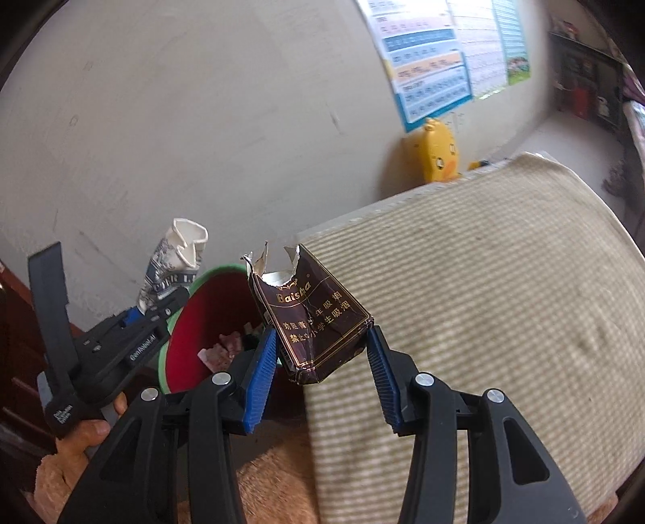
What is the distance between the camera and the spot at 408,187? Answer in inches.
Roughly 28.0 inches.
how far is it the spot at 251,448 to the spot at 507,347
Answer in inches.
Roughly 12.6 inches.
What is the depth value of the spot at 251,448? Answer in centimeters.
Roughly 24.9 centimeters.
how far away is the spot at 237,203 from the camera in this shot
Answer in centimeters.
Roughly 49.8 centimeters.
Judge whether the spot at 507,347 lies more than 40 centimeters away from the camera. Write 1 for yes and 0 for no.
0
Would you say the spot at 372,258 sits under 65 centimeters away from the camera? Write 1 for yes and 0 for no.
1
